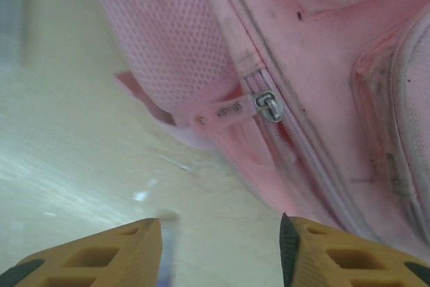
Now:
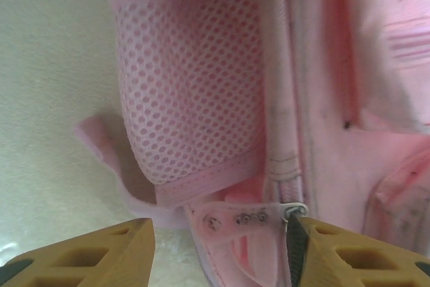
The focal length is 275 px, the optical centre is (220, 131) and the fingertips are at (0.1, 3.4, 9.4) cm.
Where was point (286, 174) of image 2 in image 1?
[249, 70]
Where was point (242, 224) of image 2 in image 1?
[222, 116]
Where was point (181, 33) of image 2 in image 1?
out of view
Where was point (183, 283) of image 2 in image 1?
[232, 192]
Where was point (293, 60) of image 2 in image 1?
out of view
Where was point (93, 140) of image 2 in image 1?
[125, 84]
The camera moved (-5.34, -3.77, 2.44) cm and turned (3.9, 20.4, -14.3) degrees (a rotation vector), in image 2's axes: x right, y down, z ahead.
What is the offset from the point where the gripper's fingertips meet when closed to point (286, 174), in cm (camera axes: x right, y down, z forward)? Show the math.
Match in image 1: (249, 70)
Lens distortion: small
Corrected for the turn = (249, 70) rotated by (-3.9, -20.4, 14.3) degrees = (163, 85)
Shift in x = 163 - 286 = -123 px
Pixels from centre = 163 - 220 = -57 px
Depth = (focal length * move right - pixels from centre * move ahead) / shift = (275 * (-5.34) - (-57) * 2.44) / (-123) = (-1468.5 - (-139.08)) / (-123) = -1329.42 / (-123) = 10.8 cm
Right of the camera = (x - centre x) * depth / focal length = (286 - 220) * 10.8 / 275 = 2.6 cm
Down from the camera = (y - centre y) * depth / focal length = (174 - 131) * 10.8 / 275 = 1.7 cm
From the fingertips = (right, down, depth) - fingertips = (2.6, 1.7, 10.8) - (0.1, 3.4, 9.4) = (2.5, -1.7, 1.4) cm
Is that point where the fingertips would close? no
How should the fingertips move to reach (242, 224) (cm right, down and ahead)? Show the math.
Match in image 1: (222, 116)
Lens distortion: small
Corrected for the turn = (222, 116) rotated by (-3.9, -20.4, 14.3) degrees = (123, 123)
Shift in x = 123 - 242 = -119 px
Pixels from centre = 123 - 220 = -97 px
Depth = (focal length * move right - pixels from centre * move ahead) / shift = (275 * (-5.34) - (-97) * 2.44) / (-119) = (-1468.5 - (-236.68)) / (-119) = -1231.82 / (-119) = 10.4 cm
Right of the camera = (x - centre x) * depth / focal length = (242 - 220) * 10.4 / 275 = 0.8 cm
Down from the camera = (y - centre y) * depth / focal length = (224 - 131) * 10.4 / 275 = 3.5 cm
From the fingertips = (right, down, depth) - fingertips = (0.8, 3.5, 10.4) - (0.1, 3.4, 9.4) = (0.7, 0.1, 1.0) cm
Is that point where the fingertips would close? maybe
